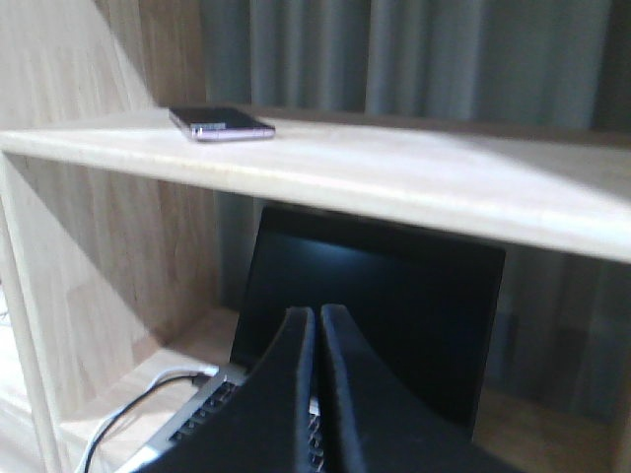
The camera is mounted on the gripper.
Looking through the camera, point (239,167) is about 34.2 centimeters away.
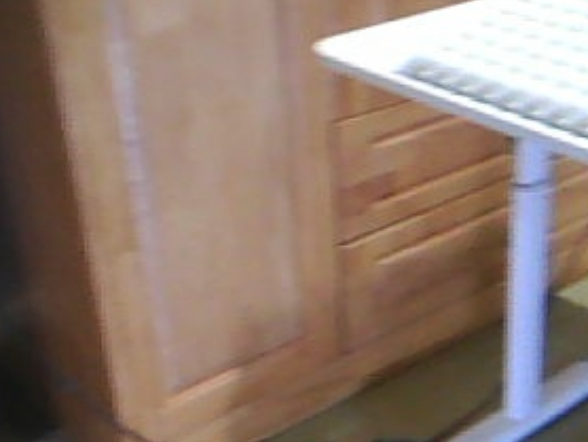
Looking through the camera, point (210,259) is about 138.9 centimeters away.
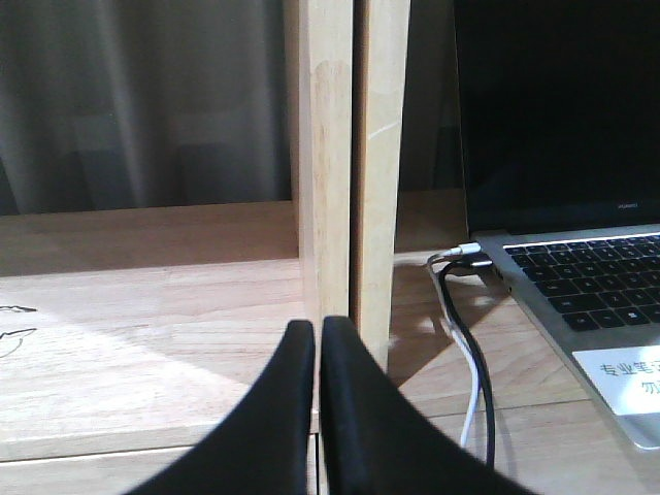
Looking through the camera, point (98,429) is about 28.5 centimeters away.
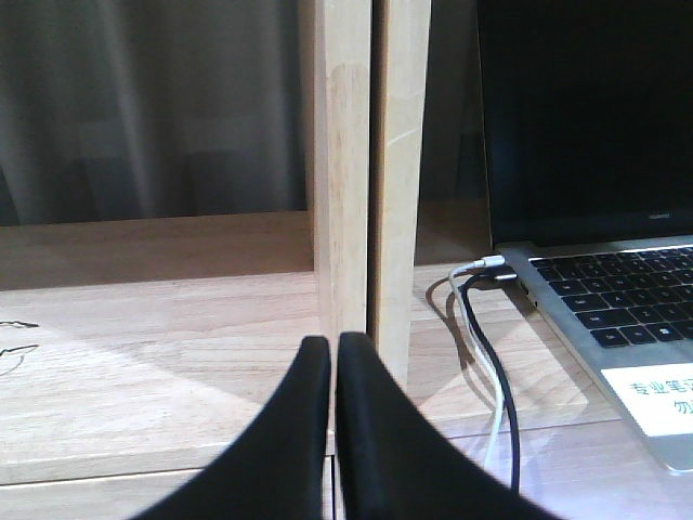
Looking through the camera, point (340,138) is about 21.9 centimeters away.
